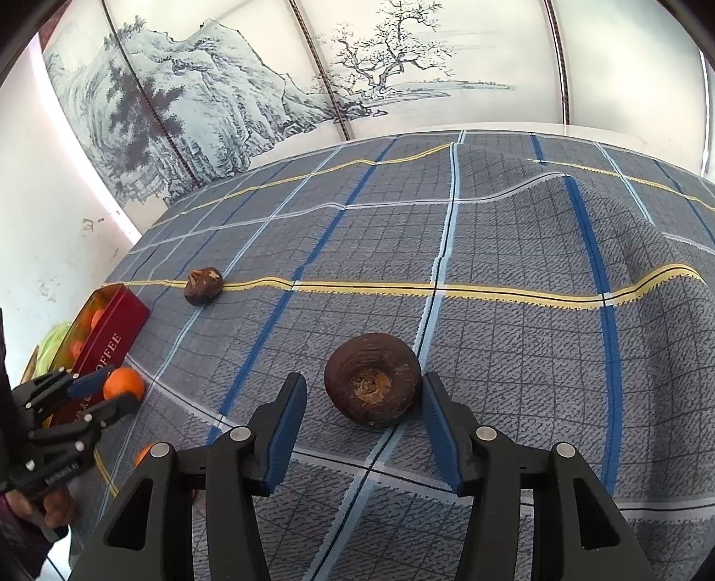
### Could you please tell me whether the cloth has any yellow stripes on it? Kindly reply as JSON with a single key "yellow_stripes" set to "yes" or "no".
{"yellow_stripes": "yes"}

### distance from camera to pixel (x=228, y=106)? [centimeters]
approx. 55.0cm

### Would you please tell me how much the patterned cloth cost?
I'm sorry, but the photo can't show what the cloth cost.

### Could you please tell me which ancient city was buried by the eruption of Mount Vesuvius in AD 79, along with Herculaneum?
Pompeii

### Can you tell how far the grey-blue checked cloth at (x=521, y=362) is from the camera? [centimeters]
approx. 11.8cm

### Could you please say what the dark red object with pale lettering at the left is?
It is a box holding some orange-coloured round items.

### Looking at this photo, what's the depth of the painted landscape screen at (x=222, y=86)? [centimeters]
approx. 50.6cm

